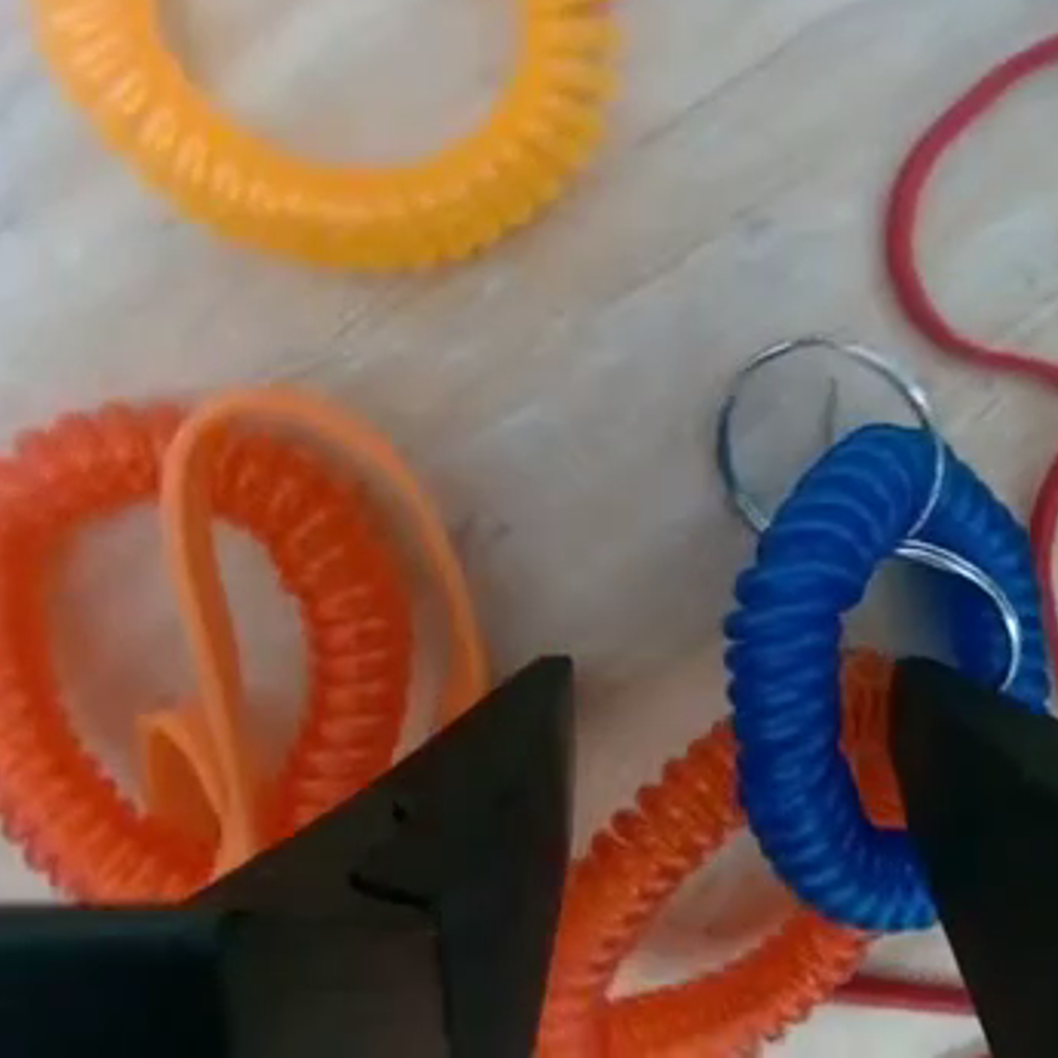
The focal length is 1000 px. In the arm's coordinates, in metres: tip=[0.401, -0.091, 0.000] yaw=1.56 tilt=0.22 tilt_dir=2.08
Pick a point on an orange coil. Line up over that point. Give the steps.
Orange coil: at (679, 863)
Spot straight below the gripper: (738, 690)
Gap right in the image ≈ -0.008 m
Gap up in the image ≈ -0.017 m
Image right, in the arm's axes = (cos(yaw), sin(yaw)) = (cos(1.56), sin(1.56)) = (0.011, 1.000)
Image up, in the arm's axes = (-sin(yaw), cos(yaw)) = (-1.000, 0.011)
Move = gap right × image right + gap up × image up = -0.008 × (0.011, 1.000) + (-0.017) × (-1.000, 0.011) = (0.017, -0.008) m
Target = tip + move = (0.401, -0.091) + (0.017, -0.008) = (0.418, -0.099) m
Distance to move = √(0.017² + (-0.008)²) = 0.019 m
Already lined up (within 0.02 m)? 0.019 < 0.02, so yes
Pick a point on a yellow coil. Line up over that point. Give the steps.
Yellow coil: at (348, 139)
Spot straight below the gripper: (738, 690)
Gap right in the image ≈ -0.038 m
Gap up in the image ≈ 0.058 m
Image right, in the arm's axes = (cos(yaw), sin(yaw)) = (cos(1.56), sin(1.56)) = (0.011, 1.000)
Image up, in the arm's axes = (-sin(yaw), cos(yaw)) = (-1.000, 0.011)
Move = gap right × image right + gap up × image up = -0.038 × (0.011, 1.000) + 0.058 × (-1.000, 0.011) = (-0.058, -0.037) m
Target = tip + move = (0.401, -0.091) + (-0.058, -0.037) = (0.343, -0.128) m
Distance to move = √((-0.058)² + (-0.037)²) = 0.069 m
Already lined up (within 0.02 m)? 0.069 ≥ 0.02, so no
